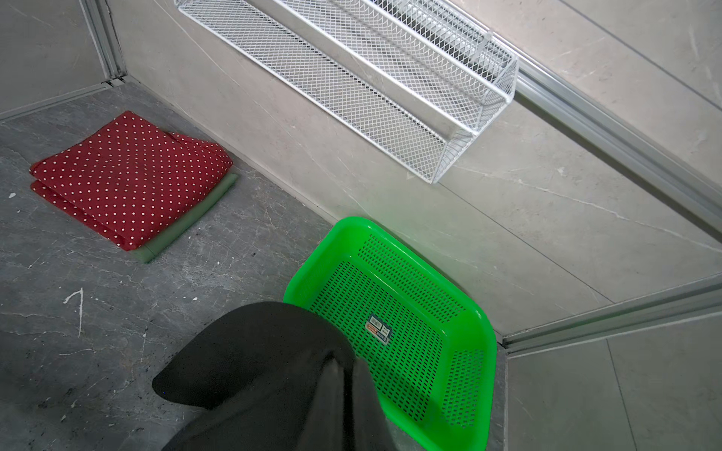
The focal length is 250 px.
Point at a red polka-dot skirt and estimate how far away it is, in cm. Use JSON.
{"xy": [129, 179], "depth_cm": 41.2}
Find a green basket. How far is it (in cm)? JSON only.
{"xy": [414, 326], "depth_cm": 53.1}
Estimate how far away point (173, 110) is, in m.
0.610
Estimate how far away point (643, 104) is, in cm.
28.6
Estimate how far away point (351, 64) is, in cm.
40.2
